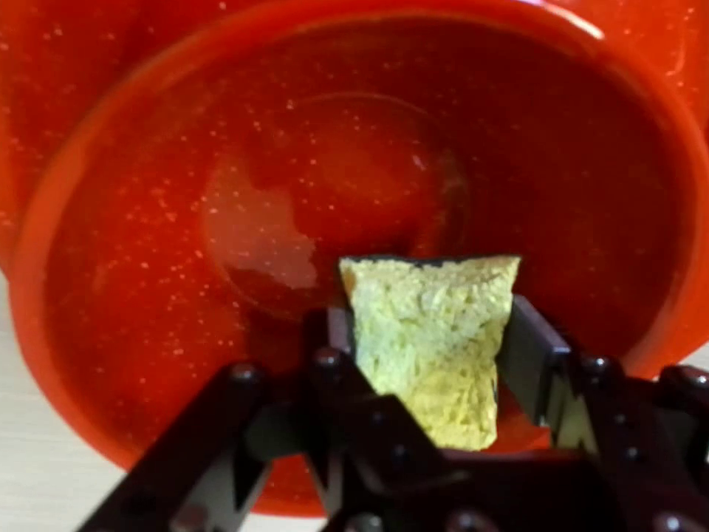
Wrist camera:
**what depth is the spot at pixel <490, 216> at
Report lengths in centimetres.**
18 centimetres.

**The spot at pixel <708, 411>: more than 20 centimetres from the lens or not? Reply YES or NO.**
NO.

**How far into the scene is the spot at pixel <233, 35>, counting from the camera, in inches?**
4 inches.

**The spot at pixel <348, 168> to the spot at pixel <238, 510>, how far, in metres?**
0.10 metres.

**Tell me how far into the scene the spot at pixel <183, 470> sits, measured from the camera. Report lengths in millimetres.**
90 millimetres.

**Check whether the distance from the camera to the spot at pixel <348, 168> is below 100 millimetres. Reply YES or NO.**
NO.

